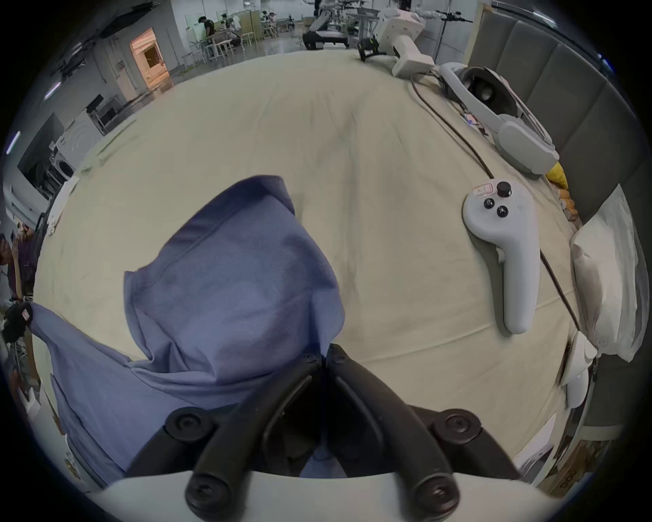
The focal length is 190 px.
- the point at <465, 172> depth estimate: 15.3 cm
- depth at the point at <212, 235>: 12.1 cm
- the point at <424, 220> z-depth: 13.2 cm
- the point at <311, 103> depth: 19.0 cm
- Euclidean the point at <182, 266>–the point at <424, 220>: 18.3 cm
- the point at <205, 239> depth from viewpoint: 12.0 cm
- real distance the point at <212, 235> to the point at <202, 286>: 3.7 cm
